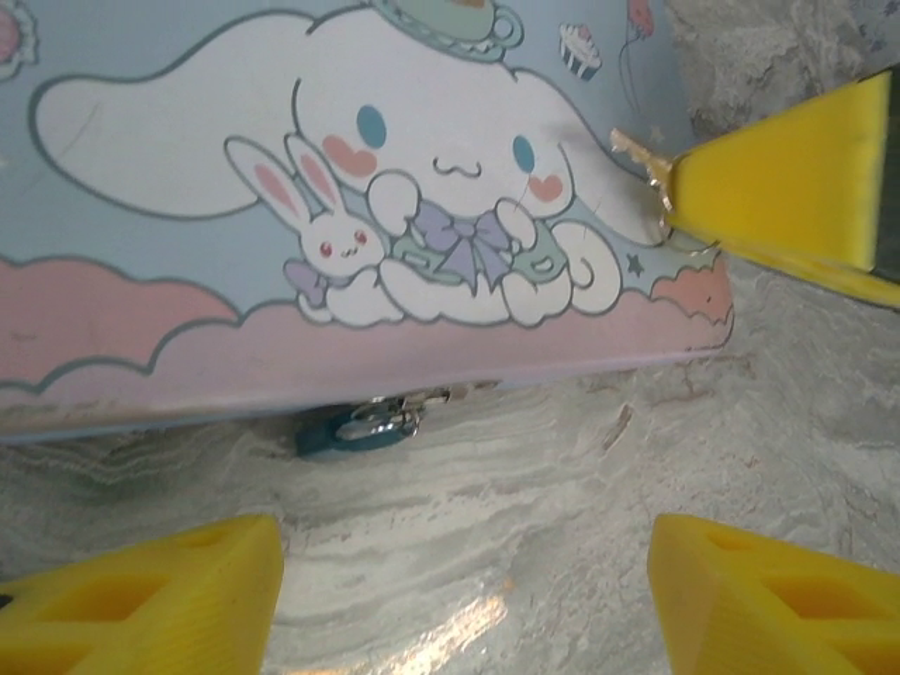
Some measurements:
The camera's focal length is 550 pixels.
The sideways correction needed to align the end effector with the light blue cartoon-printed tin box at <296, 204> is 2.7 cm left.
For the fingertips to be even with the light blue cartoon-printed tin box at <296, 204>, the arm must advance 1.8 cm.
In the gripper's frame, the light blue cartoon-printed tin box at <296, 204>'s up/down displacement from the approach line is 5.3 cm up.
